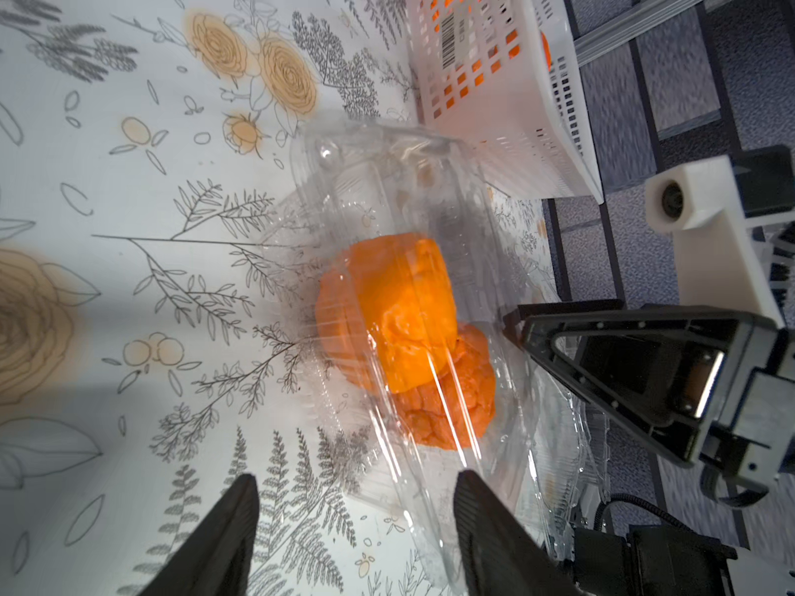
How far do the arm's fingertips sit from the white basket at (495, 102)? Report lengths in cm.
24.5 centimetres

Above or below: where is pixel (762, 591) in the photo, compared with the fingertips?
below

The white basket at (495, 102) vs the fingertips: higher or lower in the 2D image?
higher

